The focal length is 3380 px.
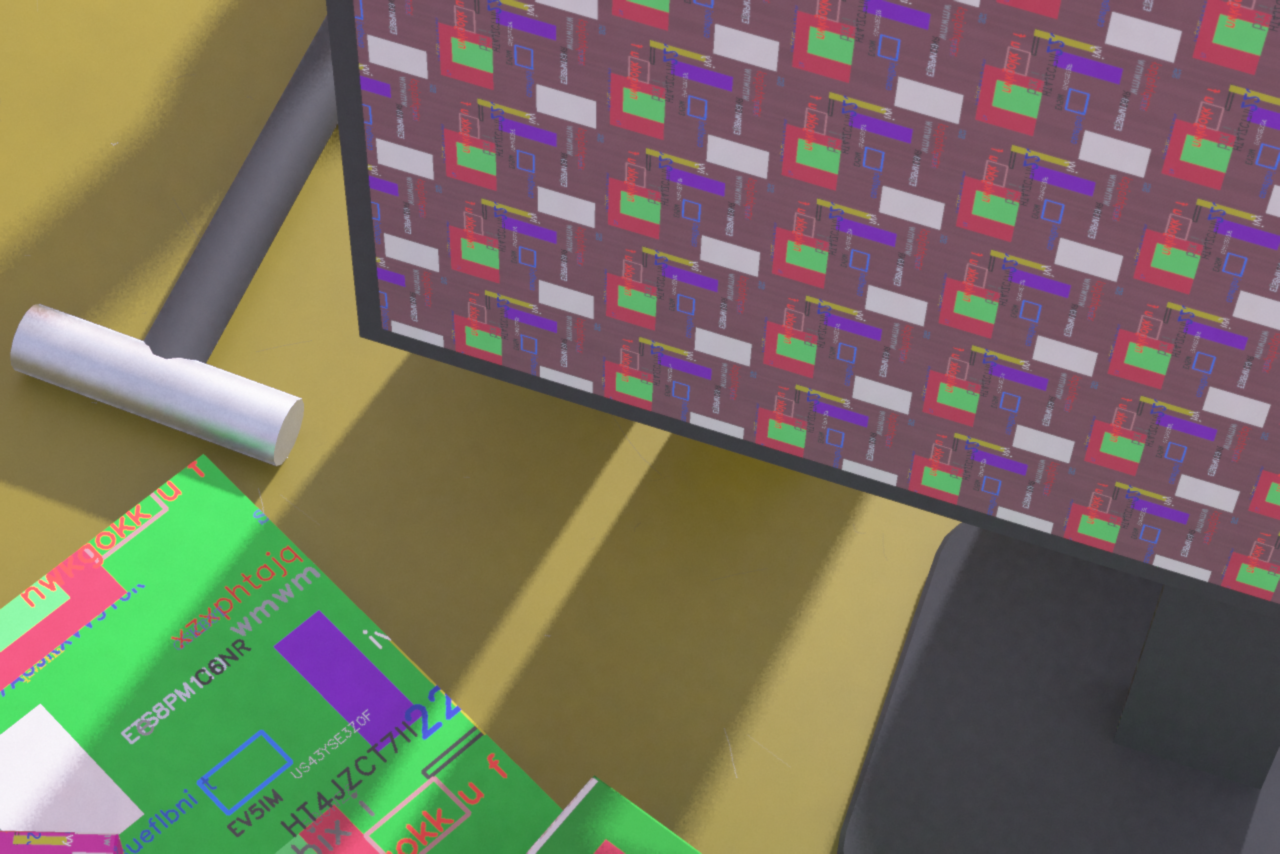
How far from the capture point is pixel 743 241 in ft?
3.302

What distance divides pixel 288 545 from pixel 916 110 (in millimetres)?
408

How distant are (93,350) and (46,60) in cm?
16.0

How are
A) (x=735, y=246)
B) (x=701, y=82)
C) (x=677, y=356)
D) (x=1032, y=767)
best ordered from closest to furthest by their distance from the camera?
1. (x=701, y=82)
2. (x=735, y=246)
3. (x=677, y=356)
4. (x=1032, y=767)

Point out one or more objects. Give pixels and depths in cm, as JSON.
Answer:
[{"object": "hammer", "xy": [204, 297], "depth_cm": 128.9}]

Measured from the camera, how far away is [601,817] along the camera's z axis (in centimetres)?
111.2

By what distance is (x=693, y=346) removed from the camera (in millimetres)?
1066

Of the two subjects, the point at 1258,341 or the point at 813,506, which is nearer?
the point at 1258,341

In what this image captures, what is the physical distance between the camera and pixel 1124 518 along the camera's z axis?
41.97 inches

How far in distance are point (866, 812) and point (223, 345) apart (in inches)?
12.31

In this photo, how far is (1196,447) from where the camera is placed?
101.8cm

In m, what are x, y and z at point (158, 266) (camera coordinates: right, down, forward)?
(-0.189, -0.063, 1.325)

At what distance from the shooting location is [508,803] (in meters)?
1.200

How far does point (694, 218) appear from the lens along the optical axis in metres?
1.005

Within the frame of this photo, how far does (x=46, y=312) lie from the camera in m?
1.285

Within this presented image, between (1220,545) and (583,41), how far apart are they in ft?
0.886

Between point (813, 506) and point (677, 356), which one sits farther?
point (813, 506)

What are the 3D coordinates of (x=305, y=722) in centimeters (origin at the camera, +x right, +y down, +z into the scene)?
(-12.0, 10.6, 121.5)
